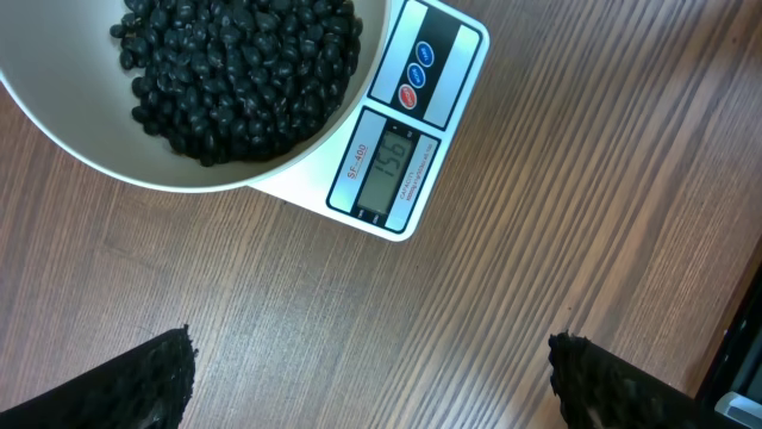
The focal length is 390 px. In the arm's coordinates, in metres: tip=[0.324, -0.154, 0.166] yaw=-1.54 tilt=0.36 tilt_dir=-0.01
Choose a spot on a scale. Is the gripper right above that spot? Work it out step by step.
Scale: at (363, 180)
Where the gripper would land: (375, 240)
Offset right in the image ≈ -0.009 m
Offset up in the image ≈ 0.042 m
Image right, in the arm's axes = (cos(yaw), sin(yaw)) = (cos(-1.54), sin(-1.54)) = (0.031, -1.000)
Image up, in the arm's axes = (-sin(yaw), cos(yaw)) = (1.000, 0.031)
Move = offset right × image right + offset up × image up = -0.009 × (0.031, -1.000) + 0.042 × (1.000, 0.031) = (0.042, 0.010) m
Target = tip + move = (0.324, -0.154) + (0.042, 0.010) = (0.366, -0.144) m
Length of the move = √(0.042² + 0.010²) = 0.043 m
Lined up (within 0.02 m)? 0.043 ≥ 0.02, so no
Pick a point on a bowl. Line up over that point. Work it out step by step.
Bowl: at (64, 78)
Where the gripper would land: (375, 240)
Offset right in the image ≈ -0.147 m
Offset up in the image ≈ 0.089 m
Image right, in the arm's axes = (cos(yaw), sin(yaw)) = (cos(-1.54), sin(-1.54)) = (0.031, -1.000)
Image up, in the arm's axes = (-sin(yaw), cos(yaw)) = (1.000, 0.031)
Move = offset right × image right + offset up × image up = -0.147 × (0.031, -1.000) + 0.089 × (1.000, 0.031) = (0.084, 0.150) m
Target = tip + move = (0.324, -0.154) + (0.084, 0.150) = (0.408, -0.004) m
Length of the move = √(0.084² + 0.150²) = 0.172 m
Already lined up (within 0.02 m)? 0.172 ≥ 0.02, so no
